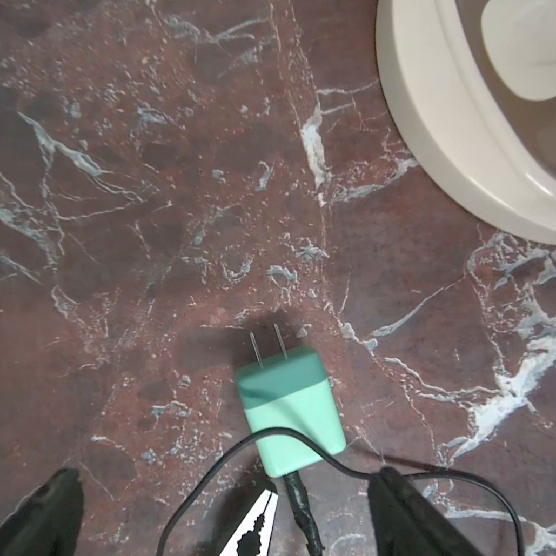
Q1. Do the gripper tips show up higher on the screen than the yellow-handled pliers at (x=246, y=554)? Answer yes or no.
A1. yes

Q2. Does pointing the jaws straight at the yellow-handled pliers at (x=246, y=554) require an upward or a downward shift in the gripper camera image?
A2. down

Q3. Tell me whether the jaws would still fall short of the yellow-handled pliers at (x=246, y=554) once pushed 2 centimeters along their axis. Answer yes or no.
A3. yes

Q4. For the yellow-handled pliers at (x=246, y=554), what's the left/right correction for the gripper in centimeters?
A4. 1.0 to the right

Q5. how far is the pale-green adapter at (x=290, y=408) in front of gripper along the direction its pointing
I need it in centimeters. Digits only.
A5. 6.1

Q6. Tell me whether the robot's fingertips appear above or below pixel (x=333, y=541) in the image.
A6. above

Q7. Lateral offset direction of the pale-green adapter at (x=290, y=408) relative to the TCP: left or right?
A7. right

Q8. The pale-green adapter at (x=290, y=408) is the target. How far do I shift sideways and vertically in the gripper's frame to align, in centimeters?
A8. 3.0 to the right, then 3.8 down

